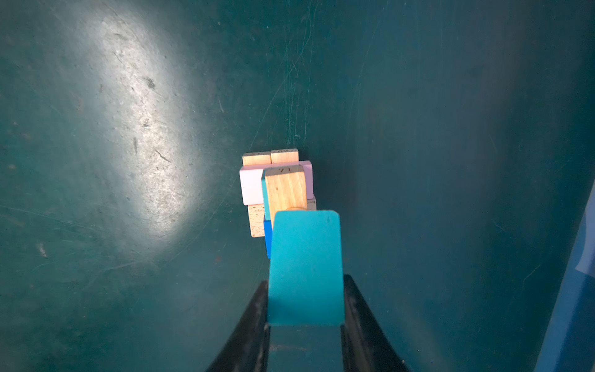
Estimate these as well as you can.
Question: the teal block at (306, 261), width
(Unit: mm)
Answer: About 29 mm, judging by the image.

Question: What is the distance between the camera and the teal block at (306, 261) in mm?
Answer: That's 84 mm.

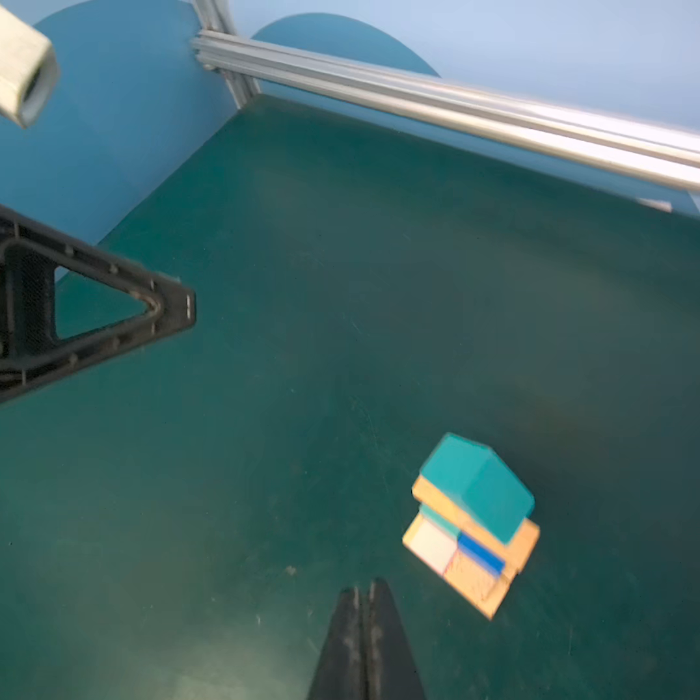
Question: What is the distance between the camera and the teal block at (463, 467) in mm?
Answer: That's 233 mm.

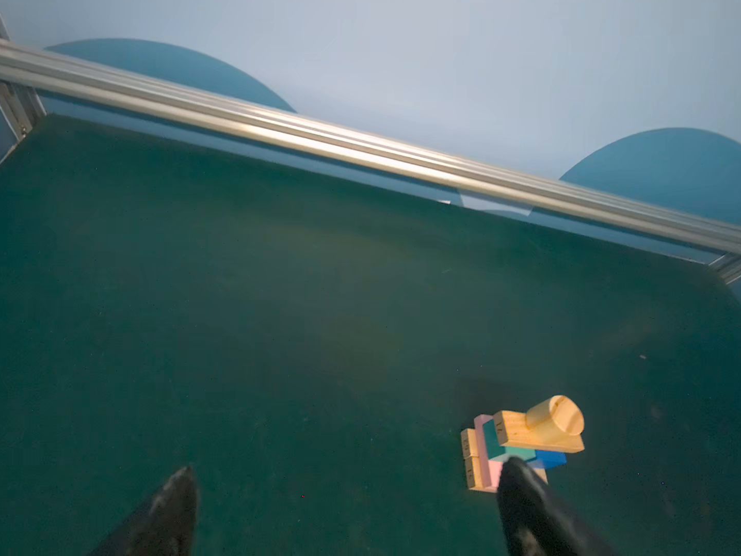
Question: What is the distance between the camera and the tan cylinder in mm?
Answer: That's 276 mm.

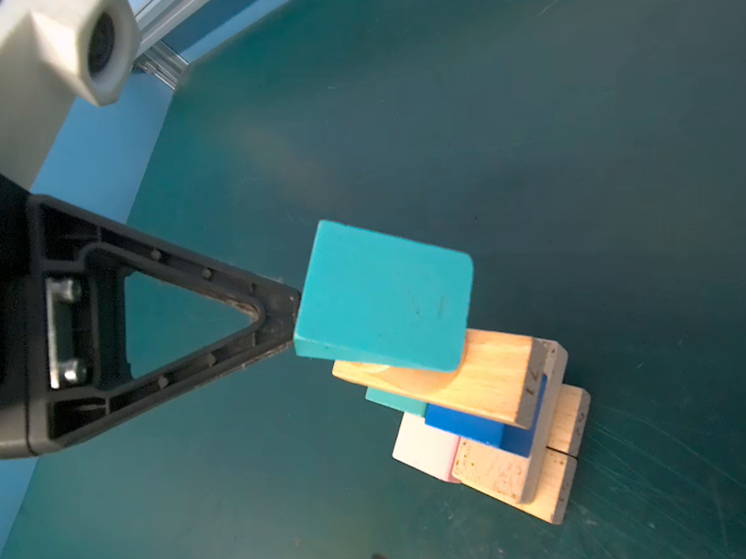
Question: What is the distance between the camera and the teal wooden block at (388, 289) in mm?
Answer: That's 111 mm.

